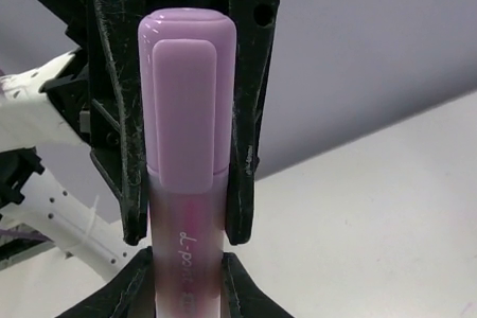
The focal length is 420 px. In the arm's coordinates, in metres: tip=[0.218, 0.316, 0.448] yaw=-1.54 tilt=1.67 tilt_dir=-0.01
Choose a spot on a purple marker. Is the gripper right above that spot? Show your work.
Purple marker: at (187, 45)
Where the gripper would land: (188, 260)
Error right in the picture ≈ 0.033 m
Error up in the picture ≈ 0.003 m
Picture right, in the arm's axes = (cos(yaw), sin(yaw)) = (cos(-1.54), sin(-1.54)) = (0.031, -1.000)
Picture up, in the arm's axes = (-sin(yaw), cos(yaw)) = (1.000, 0.031)
Move = error right × picture right + error up × picture up = 0.033 × (0.031, -1.000) + 0.003 × (1.000, 0.031) = (0.004, -0.033) m
New position = tip + move = (0.218, 0.316) + (0.004, -0.033) = (0.222, 0.283) m
Distance to move = √(0.004² + (-0.033)²) = 0.033 m
Lined up (within 0.02 m)? 0.033 ≥ 0.02, so no
